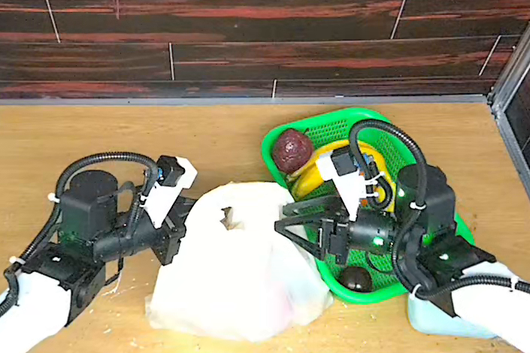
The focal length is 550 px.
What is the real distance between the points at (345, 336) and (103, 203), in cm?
49.1
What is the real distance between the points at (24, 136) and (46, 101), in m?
0.110
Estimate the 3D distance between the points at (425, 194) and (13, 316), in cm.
45.5
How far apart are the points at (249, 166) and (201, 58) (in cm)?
25.2
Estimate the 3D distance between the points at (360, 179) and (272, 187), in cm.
11.9
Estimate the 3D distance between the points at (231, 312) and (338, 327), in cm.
19.7
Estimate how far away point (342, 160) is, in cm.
70.2
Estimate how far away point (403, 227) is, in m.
0.662
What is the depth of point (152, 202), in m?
0.701
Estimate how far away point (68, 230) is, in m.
0.648
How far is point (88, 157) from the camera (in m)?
0.606
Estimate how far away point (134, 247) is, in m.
0.713
